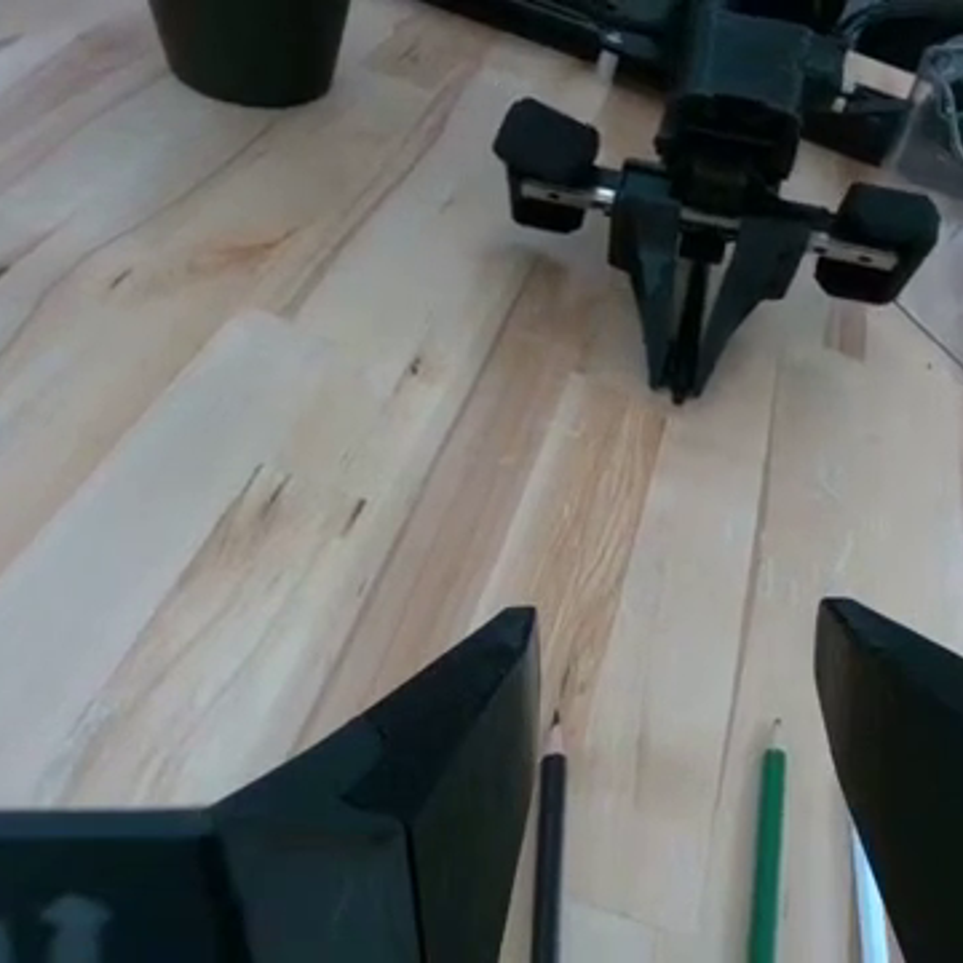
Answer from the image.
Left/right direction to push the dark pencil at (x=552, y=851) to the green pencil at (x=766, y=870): right.
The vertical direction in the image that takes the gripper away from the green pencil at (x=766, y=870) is up.
